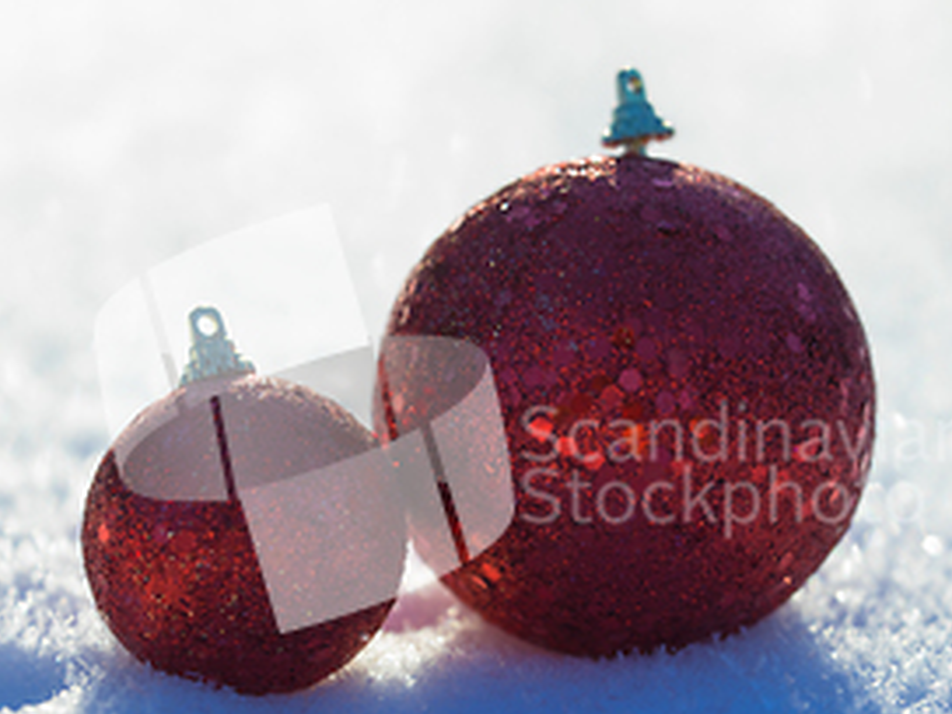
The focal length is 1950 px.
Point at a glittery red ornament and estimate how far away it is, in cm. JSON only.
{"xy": [645, 397], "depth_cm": 22.9}
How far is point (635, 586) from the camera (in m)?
0.238
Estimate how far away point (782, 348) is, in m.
0.234
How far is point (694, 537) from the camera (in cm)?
23.5
